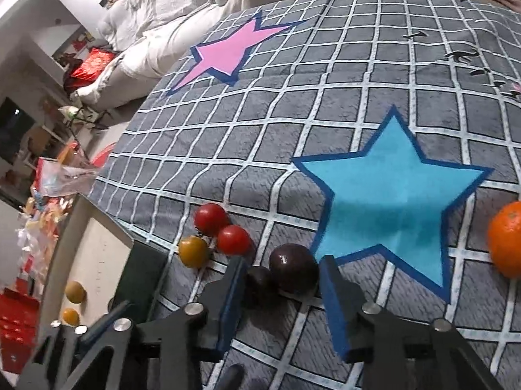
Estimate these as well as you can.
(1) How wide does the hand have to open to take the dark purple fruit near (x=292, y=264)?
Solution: Approx. 2.3 cm.
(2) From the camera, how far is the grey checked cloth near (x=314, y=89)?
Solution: Approx. 19.9 cm.
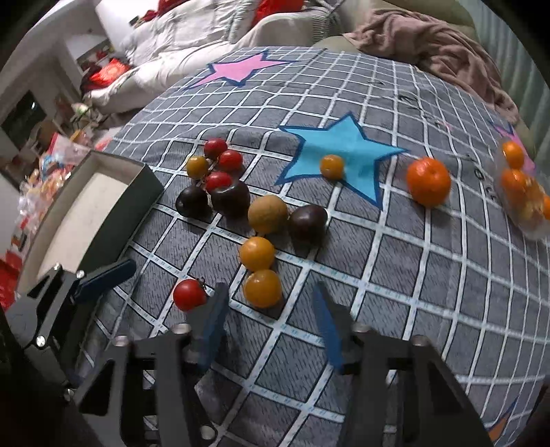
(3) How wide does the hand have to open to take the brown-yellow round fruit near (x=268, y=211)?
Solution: Approx. 2.6 cm.
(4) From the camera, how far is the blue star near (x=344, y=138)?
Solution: Approx. 18.0 cm.
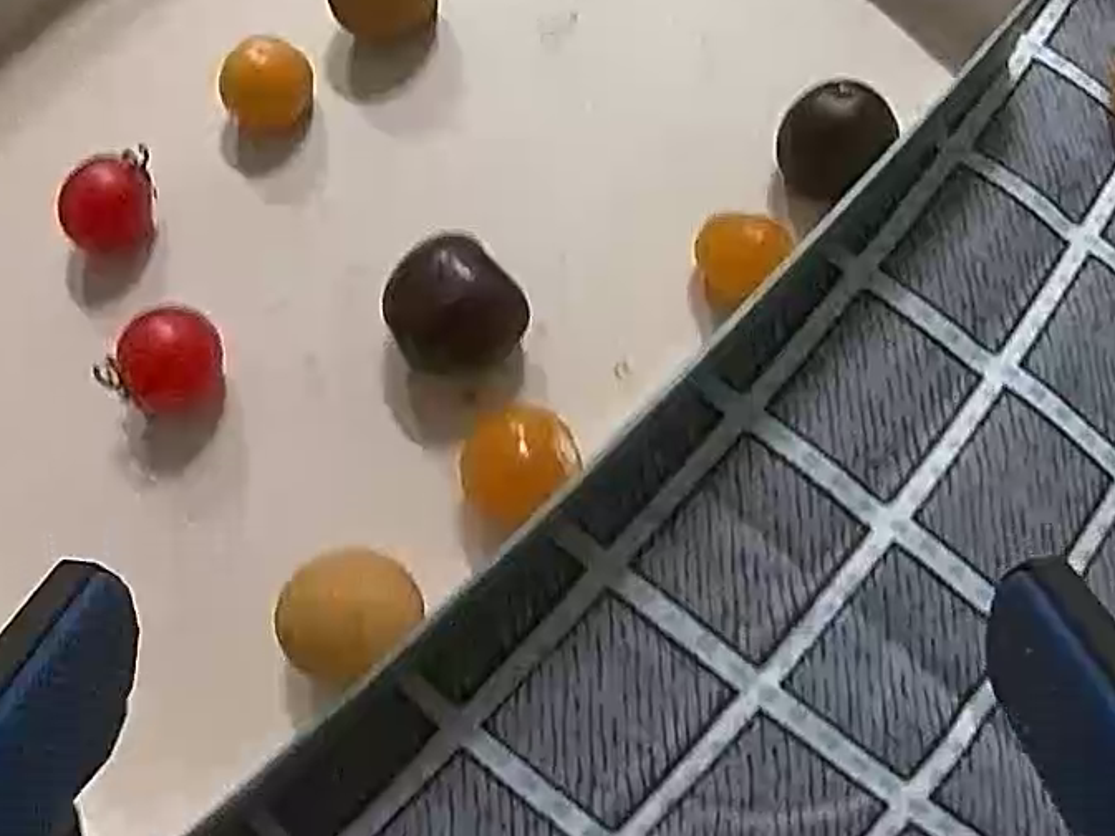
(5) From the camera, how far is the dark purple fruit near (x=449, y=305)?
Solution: Approx. 19.5 cm.
